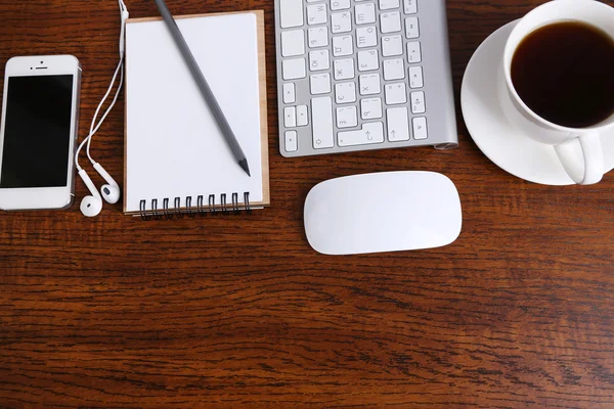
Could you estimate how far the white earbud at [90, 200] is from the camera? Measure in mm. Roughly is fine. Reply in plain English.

Its depth is about 549 millimeters.

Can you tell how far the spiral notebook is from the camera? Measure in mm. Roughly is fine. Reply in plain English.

Depth: 553 millimeters.

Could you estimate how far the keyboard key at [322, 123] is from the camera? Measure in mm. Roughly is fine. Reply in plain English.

Roughly 543 millimeters.

